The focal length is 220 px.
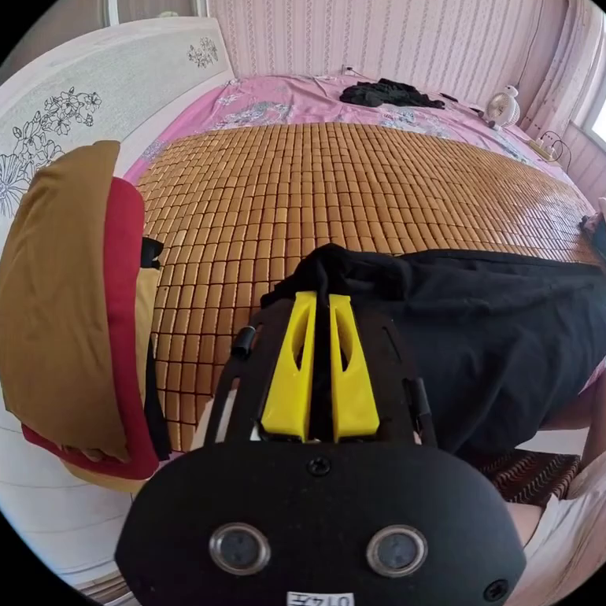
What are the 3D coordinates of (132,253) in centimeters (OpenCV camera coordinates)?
(-25.1, -6.7, 26.7)

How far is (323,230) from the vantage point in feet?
1.537

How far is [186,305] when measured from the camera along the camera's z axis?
0.410 m

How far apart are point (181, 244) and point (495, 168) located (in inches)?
48.53

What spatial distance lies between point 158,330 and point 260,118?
992 mm

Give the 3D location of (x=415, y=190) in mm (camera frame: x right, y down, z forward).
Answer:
(311, -319, 522)

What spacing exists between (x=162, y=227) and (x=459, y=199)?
2.799 ft

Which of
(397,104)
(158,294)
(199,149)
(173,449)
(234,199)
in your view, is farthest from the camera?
(397,104)

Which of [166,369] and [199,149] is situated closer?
[166,369]

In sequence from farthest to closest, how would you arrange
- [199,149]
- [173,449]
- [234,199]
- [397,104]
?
[397,104] > [199,149] > [234,199] > [173,449]

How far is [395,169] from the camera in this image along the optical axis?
22.28 inches

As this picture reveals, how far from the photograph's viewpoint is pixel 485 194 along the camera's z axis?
1.753 feet

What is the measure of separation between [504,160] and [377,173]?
89.0 centimetres

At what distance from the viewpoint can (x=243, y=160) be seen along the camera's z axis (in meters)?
0.618

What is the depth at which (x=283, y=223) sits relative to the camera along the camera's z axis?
1.596 ft

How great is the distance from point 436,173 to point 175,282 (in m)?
0.817

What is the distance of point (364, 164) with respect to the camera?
1.899ft

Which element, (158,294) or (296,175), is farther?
(296,175)

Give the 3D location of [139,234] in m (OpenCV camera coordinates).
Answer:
(-0.260, -0.103, 0.288)

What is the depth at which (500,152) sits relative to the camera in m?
0.712

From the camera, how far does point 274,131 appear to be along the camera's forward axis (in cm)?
71.7

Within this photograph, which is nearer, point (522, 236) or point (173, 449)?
point (173, 449)

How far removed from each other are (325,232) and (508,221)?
24.22 inches
